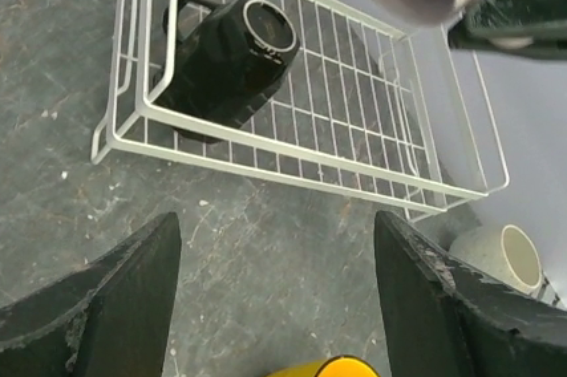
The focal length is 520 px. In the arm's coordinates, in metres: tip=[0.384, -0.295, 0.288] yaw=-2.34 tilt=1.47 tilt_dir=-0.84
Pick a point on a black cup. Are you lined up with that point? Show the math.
Black cup: at (235, 59)
Going straight down, the gripper lands at: (40, 367)
Offset right in the picture ≈ 0.056 m
Offset up in the picture ≈ 0.192 m
Picture right, in the arm's axes = (cos(yaw), sin(yaw)) = (cos(-2.34), sin(-2.34)) = (-0.696, -0.718)
Picture up, in the arm's axes = (-sin(yaw), cos(yaw)) = (0.718, -0.696)
Move = offset right * picture right + offset up * picture up = 0.056 * (-0.696, -0.718) + 0.192 * (0.718, -0.696) = (0.099, -0.174) m
Target = tip + move = (0.384, -0.295) + (0.099, -0.174) = (0.483, -0.469) m
Length of the move = sqrt(0.099^2 + (-0.174)^2) = 0.200 m
Lined up (within 0.02 m)? 0.200 >= 0.02, so no
